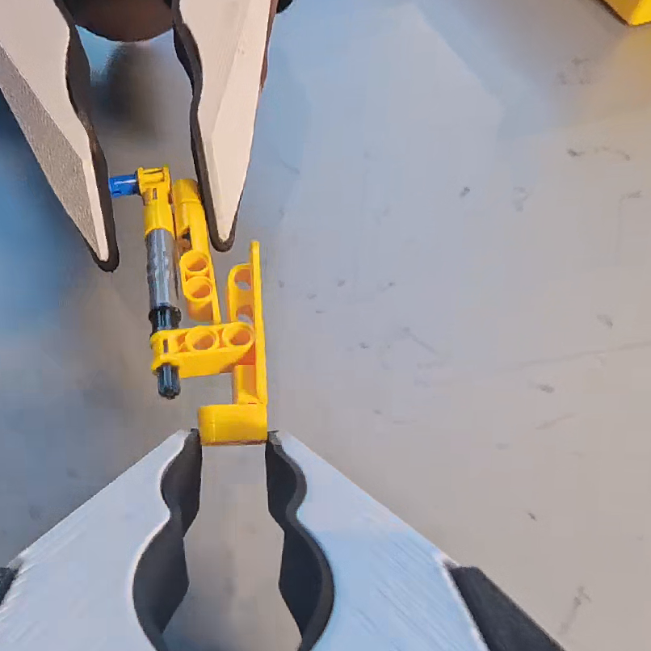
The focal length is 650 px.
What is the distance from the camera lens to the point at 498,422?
0.668 feet

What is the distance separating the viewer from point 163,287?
154mm

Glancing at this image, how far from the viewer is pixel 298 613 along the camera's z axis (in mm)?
104

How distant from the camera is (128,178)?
178 mm

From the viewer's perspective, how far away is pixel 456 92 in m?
0.305

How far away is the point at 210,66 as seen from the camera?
0.561ft

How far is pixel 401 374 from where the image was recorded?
0.210 meters
